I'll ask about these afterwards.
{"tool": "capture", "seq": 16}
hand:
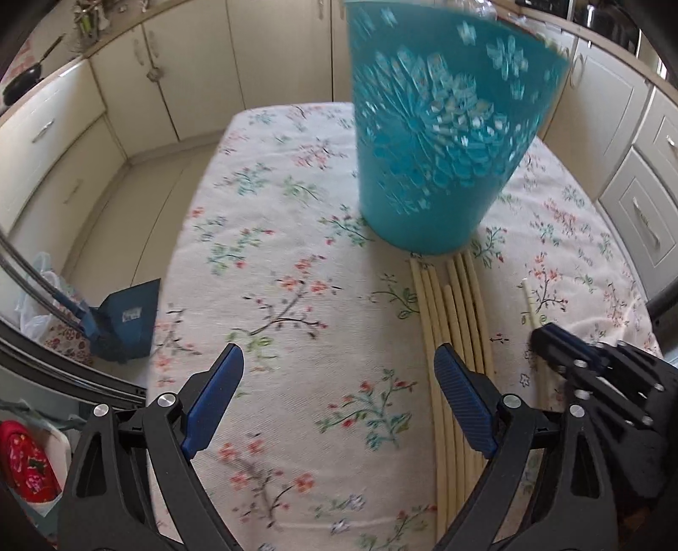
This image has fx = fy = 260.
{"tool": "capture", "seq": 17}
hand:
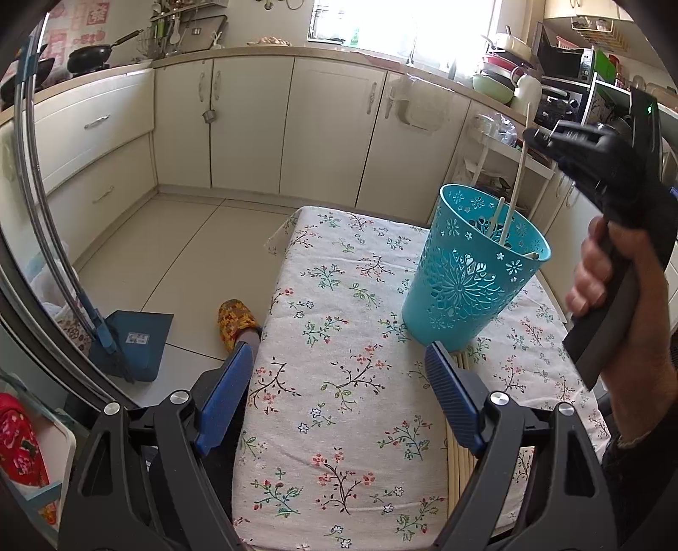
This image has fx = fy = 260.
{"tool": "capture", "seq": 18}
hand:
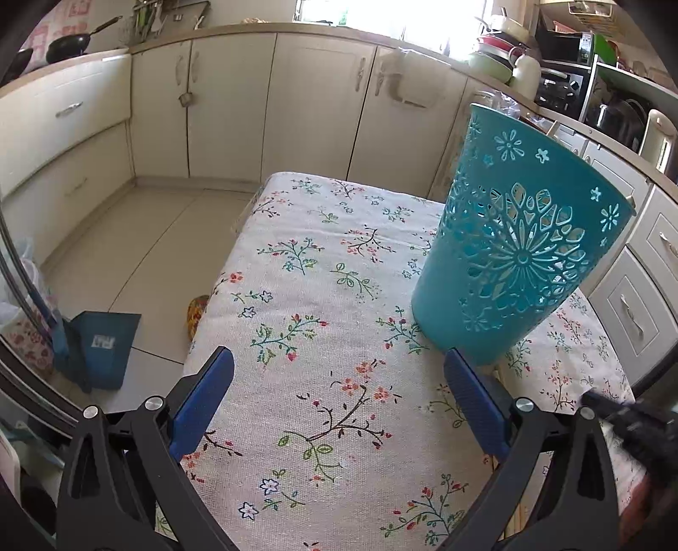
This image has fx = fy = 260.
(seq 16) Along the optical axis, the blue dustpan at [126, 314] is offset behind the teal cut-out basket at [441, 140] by 48.1 centimetres.
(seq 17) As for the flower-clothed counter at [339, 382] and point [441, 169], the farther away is point [441, 169].
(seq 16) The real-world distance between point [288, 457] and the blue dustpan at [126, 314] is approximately 75.8 centimetres.
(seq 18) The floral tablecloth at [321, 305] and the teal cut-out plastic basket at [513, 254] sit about 12.9 centimetres from each other.
